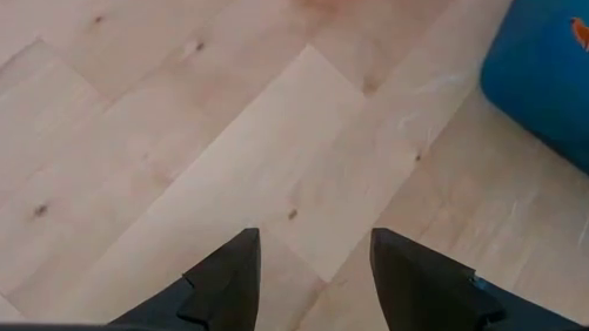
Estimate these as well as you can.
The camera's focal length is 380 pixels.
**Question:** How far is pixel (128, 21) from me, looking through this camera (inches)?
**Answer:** About 7.7 inches.

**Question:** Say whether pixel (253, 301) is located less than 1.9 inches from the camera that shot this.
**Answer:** No.

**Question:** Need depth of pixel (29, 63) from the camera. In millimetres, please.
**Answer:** About 178 millimetres.

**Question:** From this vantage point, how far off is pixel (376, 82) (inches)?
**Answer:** About 9.1 inches.

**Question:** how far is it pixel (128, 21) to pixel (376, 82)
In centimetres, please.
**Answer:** About 14.1 centimetres.

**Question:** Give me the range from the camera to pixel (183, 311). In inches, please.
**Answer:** About 2.4 inches.

